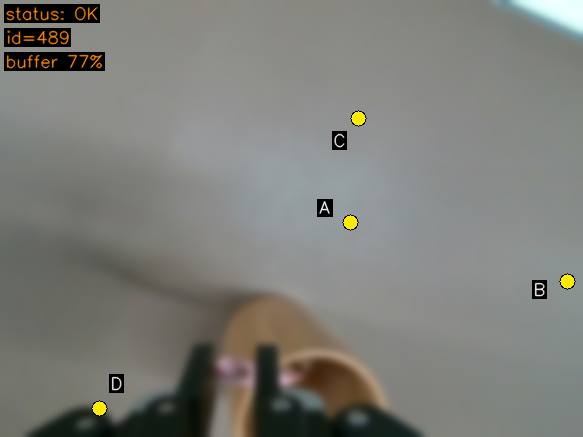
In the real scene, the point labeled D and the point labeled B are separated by 39.1 cm, point to point.
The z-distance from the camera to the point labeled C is 34.8 cm.
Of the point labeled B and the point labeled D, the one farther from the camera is the point labeled B.
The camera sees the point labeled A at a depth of 35.4 cm.
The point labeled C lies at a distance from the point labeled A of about 8.1 cm.
